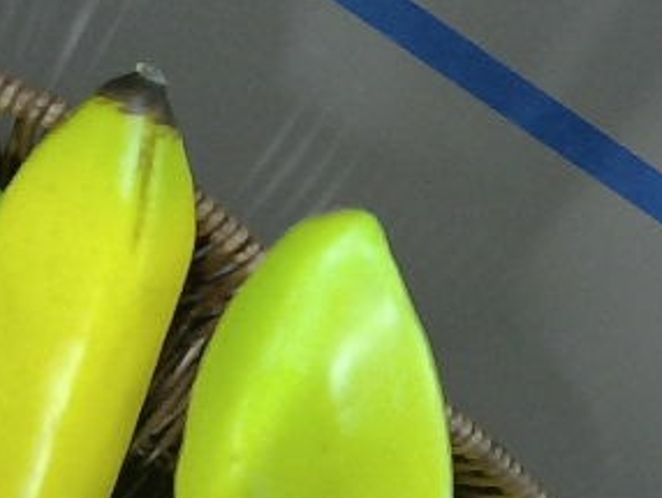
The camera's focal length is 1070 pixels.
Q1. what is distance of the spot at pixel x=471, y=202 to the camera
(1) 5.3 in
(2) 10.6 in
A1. 2

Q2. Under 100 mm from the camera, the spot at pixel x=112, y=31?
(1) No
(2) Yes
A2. 1

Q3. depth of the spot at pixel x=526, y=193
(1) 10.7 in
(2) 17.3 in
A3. 1

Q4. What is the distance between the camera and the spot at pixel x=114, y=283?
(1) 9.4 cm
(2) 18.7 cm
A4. 2

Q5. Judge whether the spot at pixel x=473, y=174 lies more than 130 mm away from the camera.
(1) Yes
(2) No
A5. 1

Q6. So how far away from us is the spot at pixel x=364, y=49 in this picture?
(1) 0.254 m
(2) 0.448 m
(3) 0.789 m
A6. 1

